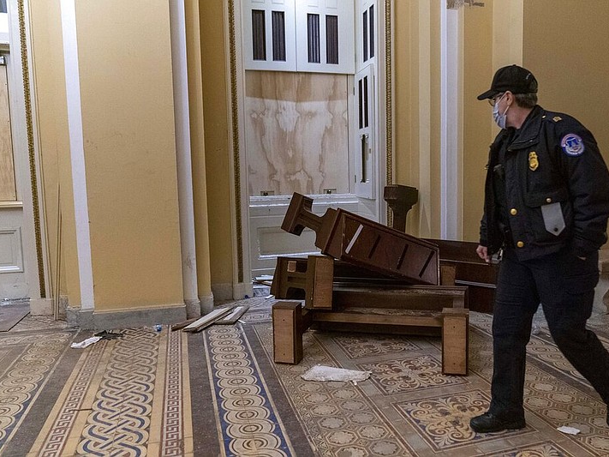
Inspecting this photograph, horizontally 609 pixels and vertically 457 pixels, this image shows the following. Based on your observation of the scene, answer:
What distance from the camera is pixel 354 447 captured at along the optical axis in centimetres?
213

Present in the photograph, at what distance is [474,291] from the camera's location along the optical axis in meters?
4.31

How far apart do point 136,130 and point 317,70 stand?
2.81m

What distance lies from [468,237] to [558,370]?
206cm

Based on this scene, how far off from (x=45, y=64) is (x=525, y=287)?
4.17 meters

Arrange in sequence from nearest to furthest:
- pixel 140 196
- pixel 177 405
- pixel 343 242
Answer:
pixel 177 405
pixel 343 242
pixel 140 196

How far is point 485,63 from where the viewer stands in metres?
4.65

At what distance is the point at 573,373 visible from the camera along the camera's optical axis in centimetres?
285

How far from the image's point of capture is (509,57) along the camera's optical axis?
14.6 ft

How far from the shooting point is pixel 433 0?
491 centimetres

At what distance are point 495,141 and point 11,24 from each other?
4198 millimetres

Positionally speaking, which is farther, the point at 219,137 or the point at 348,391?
the point at 219,137

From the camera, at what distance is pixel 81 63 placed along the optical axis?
385 cm

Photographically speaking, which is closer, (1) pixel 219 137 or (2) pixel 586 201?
(2) pixel 586 201

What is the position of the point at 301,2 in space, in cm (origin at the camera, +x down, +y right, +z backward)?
(-267, -4, -589)

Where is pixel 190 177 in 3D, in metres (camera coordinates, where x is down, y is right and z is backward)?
(-0.43, -0.96, -4.20)

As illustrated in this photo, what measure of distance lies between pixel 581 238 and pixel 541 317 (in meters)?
2.38

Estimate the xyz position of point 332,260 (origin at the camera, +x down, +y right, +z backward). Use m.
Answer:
(0.21, 0.19, -3.30)

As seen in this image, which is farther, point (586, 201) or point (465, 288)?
point (465, 288)

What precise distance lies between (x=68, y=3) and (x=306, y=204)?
237 cm

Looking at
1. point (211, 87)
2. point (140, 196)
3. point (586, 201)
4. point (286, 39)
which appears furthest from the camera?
point (286, 39)

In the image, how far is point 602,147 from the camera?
4.59 metres

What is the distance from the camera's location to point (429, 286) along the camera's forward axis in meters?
3.43
